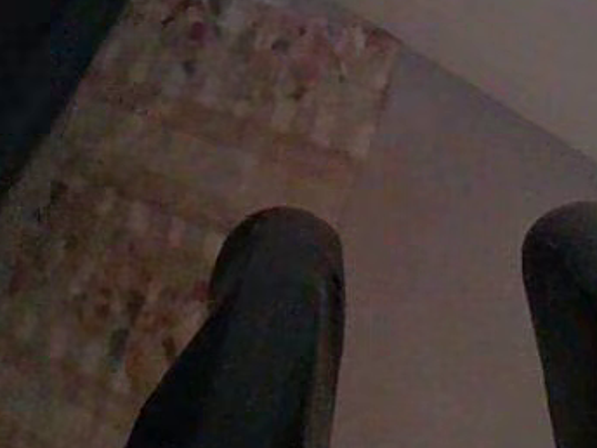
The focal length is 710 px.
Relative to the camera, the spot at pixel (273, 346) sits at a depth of 6.7 cm.
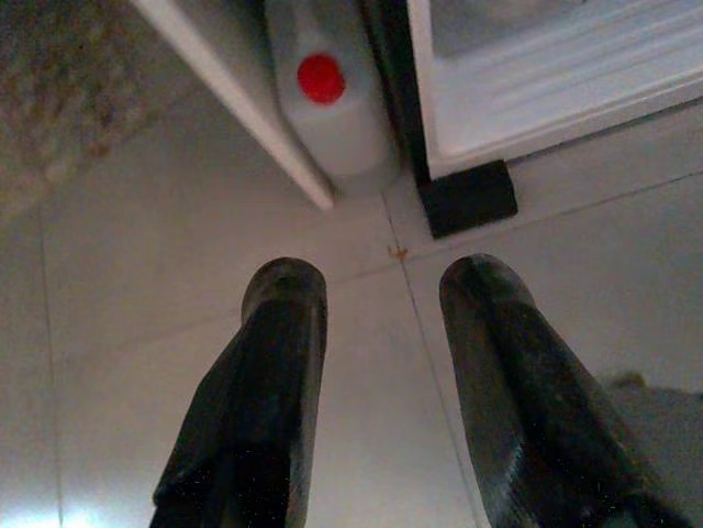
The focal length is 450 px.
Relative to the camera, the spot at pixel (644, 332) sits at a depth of 51.3 cm.
